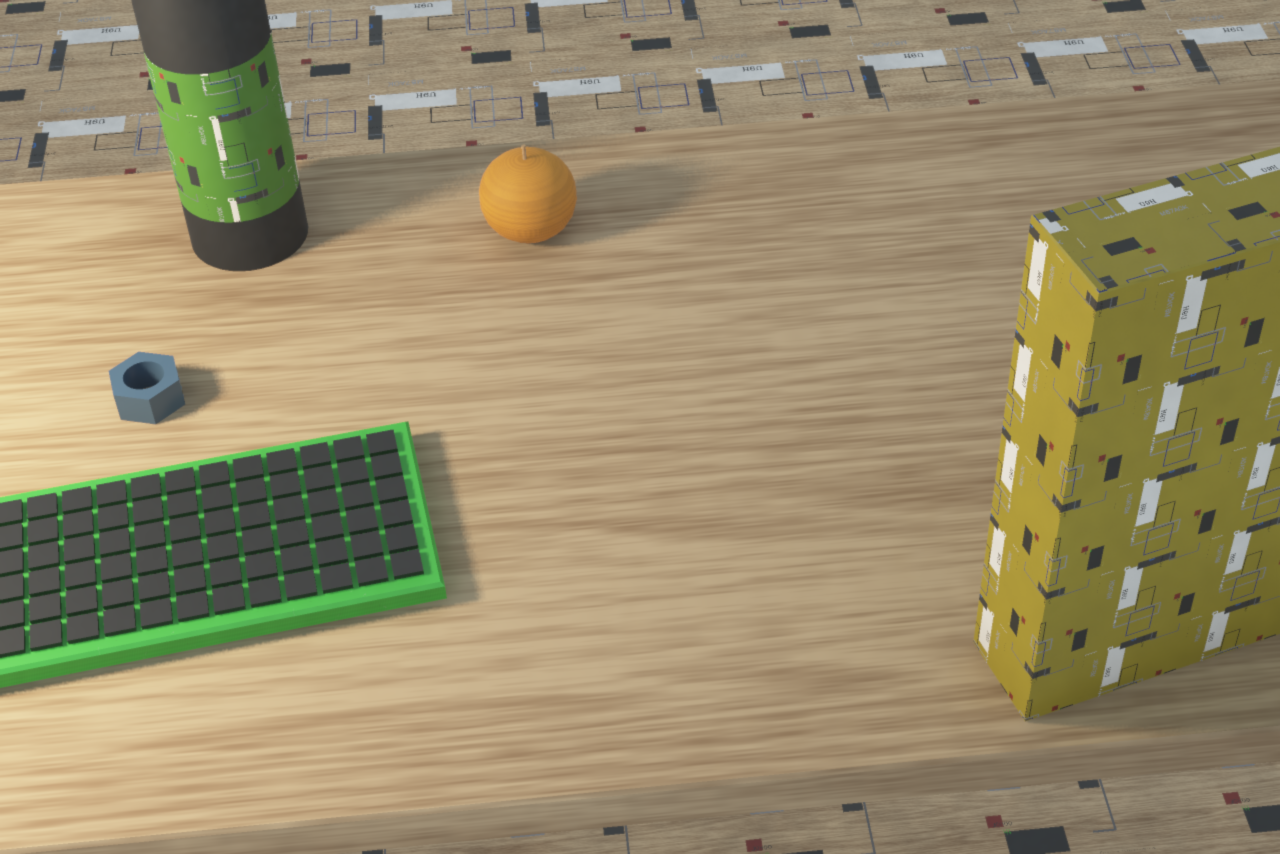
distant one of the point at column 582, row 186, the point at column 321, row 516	the point at column 582, row 186
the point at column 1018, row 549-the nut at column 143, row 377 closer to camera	the point at column 1018, row 549
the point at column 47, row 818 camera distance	96.2 centimeters
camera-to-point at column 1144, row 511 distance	90.0 centimeters
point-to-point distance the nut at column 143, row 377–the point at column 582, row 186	31.8 centimeters
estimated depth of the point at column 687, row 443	113.3 centimeters
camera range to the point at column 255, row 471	110.4 centimeters
